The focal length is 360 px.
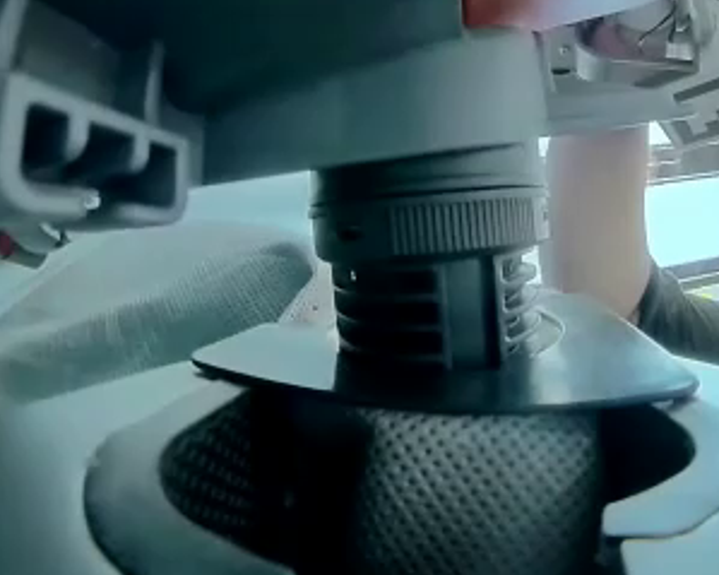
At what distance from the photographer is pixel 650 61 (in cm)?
10.9

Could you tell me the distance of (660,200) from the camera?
5.811ft

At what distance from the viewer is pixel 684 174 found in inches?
65.50

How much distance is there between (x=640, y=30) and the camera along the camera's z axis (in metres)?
0.103

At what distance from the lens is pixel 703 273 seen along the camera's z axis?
1.805m

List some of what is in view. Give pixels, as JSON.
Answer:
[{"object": "ribbed grey inlet", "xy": [429, 246]}]

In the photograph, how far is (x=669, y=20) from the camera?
0.092 m
